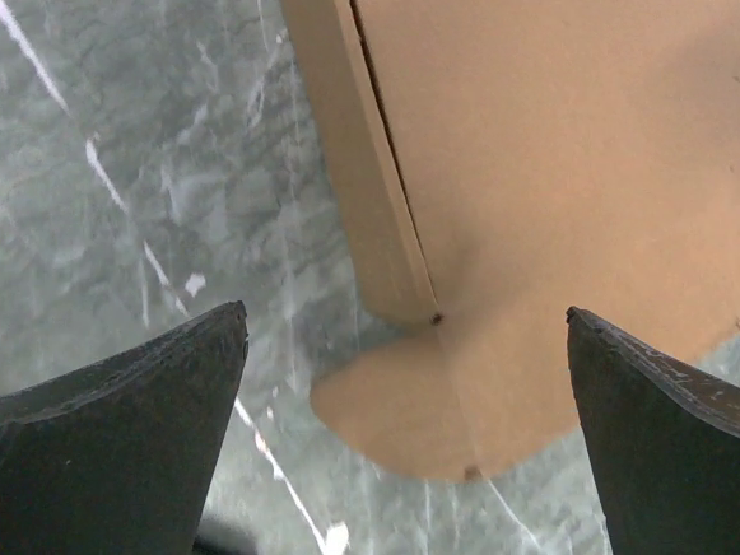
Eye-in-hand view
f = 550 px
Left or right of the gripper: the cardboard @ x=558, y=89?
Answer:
I'm going with right.
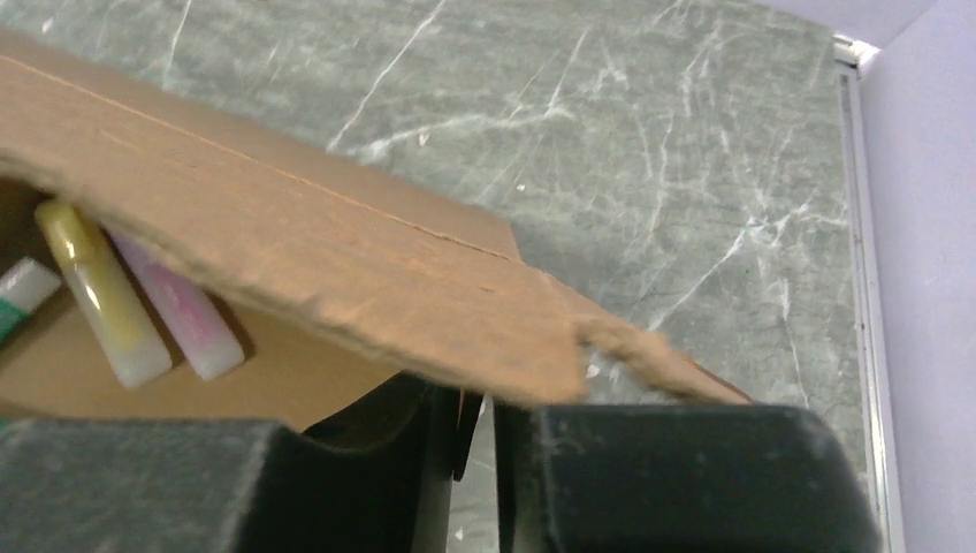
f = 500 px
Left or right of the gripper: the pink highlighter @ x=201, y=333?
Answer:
I'm going with left.
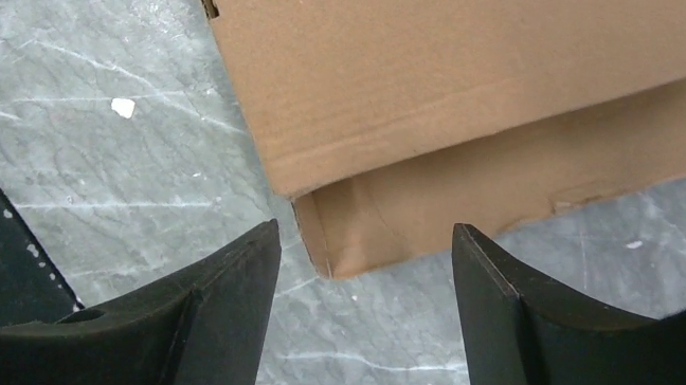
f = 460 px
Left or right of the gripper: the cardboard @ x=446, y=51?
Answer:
I'm going with right.
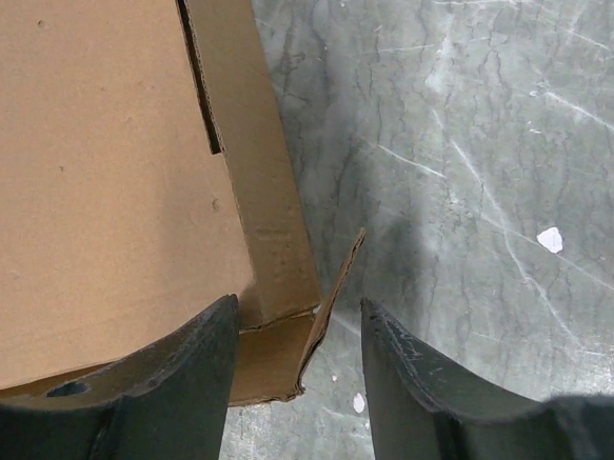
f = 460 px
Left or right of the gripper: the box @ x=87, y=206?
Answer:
I'm going with left.
